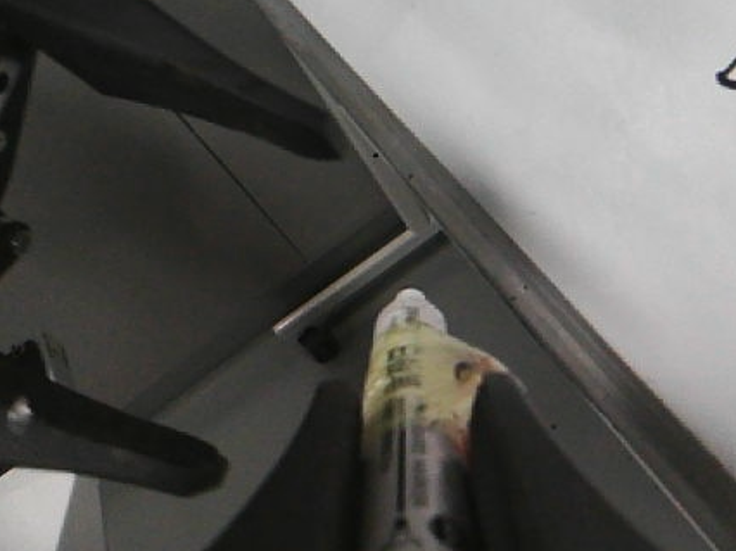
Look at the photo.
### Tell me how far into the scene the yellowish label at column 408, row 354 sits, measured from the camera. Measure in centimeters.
12.5 cm

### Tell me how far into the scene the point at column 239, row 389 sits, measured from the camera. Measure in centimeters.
149.6 cm

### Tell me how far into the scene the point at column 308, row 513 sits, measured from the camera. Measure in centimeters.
8.2 cm

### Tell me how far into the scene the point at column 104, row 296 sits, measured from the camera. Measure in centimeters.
128.4 cm

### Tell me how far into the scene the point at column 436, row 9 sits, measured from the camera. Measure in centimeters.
34.3 cm

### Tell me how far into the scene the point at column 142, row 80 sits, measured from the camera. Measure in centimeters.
17.6 cm

